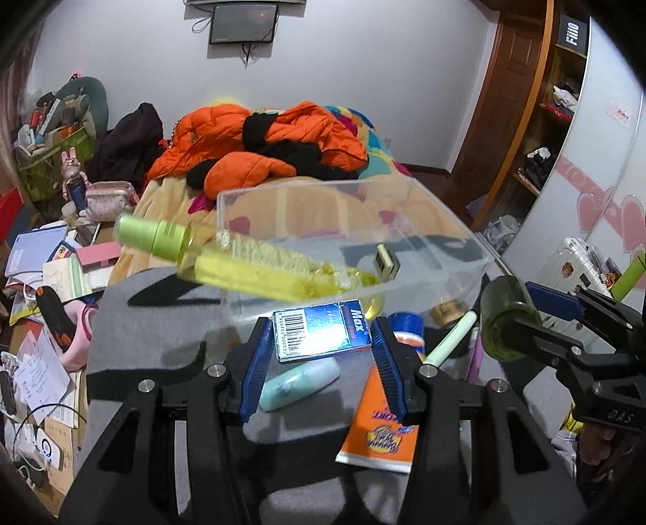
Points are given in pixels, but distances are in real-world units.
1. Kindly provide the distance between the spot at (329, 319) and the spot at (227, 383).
~2.4 in.
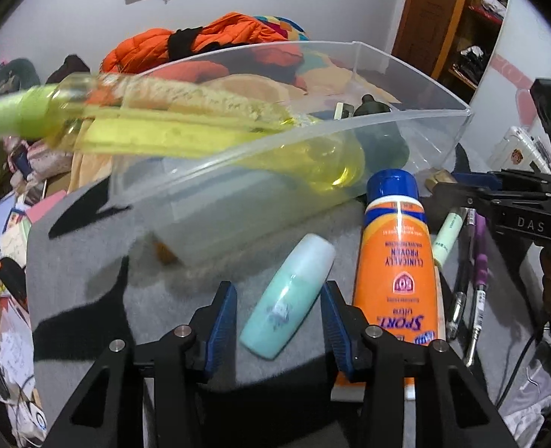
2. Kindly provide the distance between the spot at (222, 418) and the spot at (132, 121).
~5.6 in.
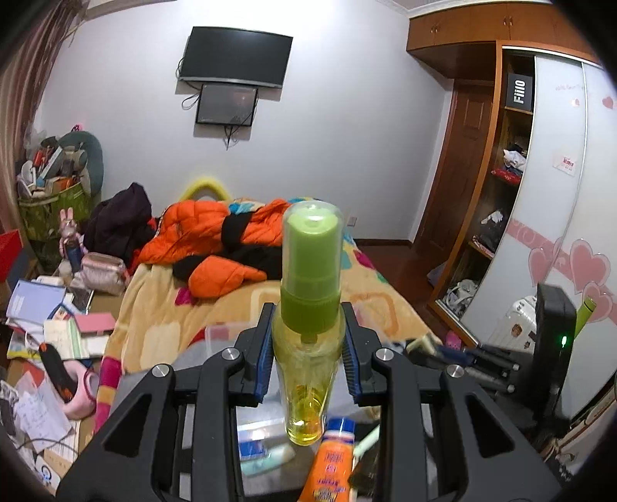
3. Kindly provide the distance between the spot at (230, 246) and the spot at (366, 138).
~64.4 in.
